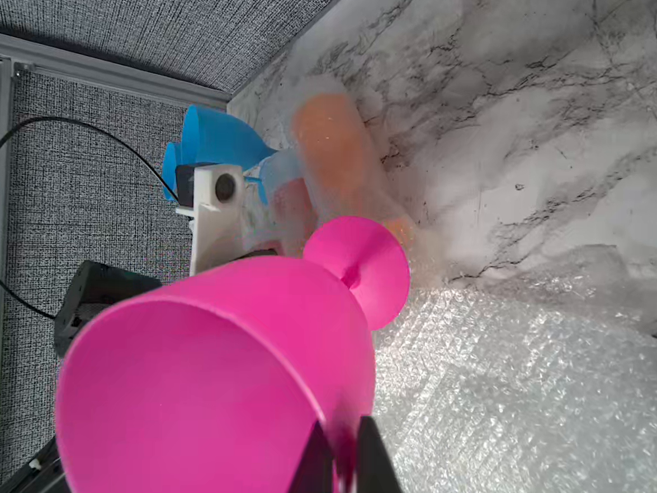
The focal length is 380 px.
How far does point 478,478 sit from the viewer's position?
1.089ft

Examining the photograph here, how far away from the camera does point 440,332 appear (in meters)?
0.364

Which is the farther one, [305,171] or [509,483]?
[305,171]

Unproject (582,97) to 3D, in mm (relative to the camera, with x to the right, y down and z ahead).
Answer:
(187, -102, 263)

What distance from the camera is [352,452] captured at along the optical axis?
0.296 ft

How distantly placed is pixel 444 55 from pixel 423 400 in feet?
1.060

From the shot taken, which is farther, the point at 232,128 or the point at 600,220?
the point at 232,128

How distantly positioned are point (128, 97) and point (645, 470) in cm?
92.9

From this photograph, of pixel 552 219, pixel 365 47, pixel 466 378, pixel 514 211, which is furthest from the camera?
pixel 365 47

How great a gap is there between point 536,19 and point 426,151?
5.47 inches

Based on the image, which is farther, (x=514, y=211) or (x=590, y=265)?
(x=514, y=211)

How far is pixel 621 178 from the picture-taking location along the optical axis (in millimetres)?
244

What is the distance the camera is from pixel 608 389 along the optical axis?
9.93 inches

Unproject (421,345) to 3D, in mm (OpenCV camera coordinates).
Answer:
(95, 93, 384)

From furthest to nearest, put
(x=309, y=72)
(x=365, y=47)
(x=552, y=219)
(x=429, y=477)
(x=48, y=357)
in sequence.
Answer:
(x=48, y=357) → (x=309, y=72) → (x=365, y=47) → (x=429, y=477) → (x=552, y=219)

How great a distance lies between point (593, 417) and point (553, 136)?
19.2cm

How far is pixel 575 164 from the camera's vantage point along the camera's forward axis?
26.7 centimetres

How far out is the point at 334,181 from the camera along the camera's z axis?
38.4 cm

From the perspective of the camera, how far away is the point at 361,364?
118 mm

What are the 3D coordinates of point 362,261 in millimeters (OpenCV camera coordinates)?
(23, 8, 248)

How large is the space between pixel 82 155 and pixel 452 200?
71.5cm

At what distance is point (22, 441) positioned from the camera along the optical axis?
0.677 metres

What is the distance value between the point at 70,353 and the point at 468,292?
0.304 m
